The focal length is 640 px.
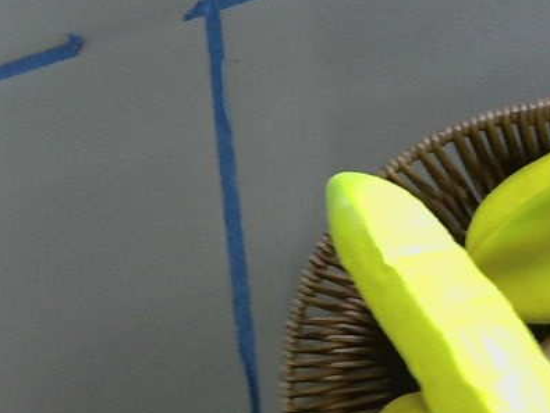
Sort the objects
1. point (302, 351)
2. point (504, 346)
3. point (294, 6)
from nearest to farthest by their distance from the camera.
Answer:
1. point (504, 346)
2. point (302, 351)
3. point (294, 6)

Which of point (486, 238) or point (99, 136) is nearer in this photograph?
point (486, 238)

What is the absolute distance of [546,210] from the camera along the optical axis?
22.2 cm

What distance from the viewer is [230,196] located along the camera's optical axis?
0.349 m

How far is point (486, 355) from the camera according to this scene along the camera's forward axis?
0.194m

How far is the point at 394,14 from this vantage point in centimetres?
32.7

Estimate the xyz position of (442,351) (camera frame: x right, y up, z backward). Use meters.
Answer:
(0.053, -0.046, -0.200)

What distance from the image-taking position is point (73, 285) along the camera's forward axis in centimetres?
37.9

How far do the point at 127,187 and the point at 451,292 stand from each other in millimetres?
222

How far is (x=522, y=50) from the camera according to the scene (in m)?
0.301

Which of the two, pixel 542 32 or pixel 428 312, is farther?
pixel 542 32

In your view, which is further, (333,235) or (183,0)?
(183,0)

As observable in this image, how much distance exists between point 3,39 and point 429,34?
0.895 ft

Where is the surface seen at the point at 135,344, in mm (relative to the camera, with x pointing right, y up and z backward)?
(-77, -76, -359)

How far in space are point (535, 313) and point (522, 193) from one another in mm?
44

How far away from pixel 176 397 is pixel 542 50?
25.4 cm

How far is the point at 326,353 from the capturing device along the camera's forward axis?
0.286 m

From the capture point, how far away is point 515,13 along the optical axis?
0.304m

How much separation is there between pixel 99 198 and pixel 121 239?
0.029 m

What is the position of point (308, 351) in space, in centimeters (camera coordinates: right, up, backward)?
(1.5, -6.3, -28.0)

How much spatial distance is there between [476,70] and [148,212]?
0.629ft

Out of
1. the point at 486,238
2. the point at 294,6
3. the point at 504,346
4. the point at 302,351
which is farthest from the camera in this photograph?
the point at 294,6

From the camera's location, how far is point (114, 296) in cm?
36.8
